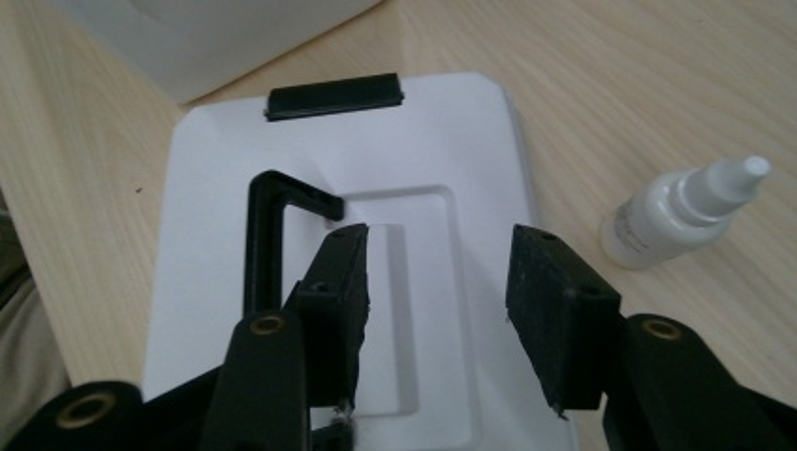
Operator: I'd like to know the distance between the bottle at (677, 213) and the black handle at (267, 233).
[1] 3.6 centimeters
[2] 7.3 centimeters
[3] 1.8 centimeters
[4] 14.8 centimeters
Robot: [4] 14.8 centimeters
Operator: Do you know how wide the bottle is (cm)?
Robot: 2.8 centimeters
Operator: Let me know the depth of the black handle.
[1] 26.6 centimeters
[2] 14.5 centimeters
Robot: [2] 14.5 centimeters
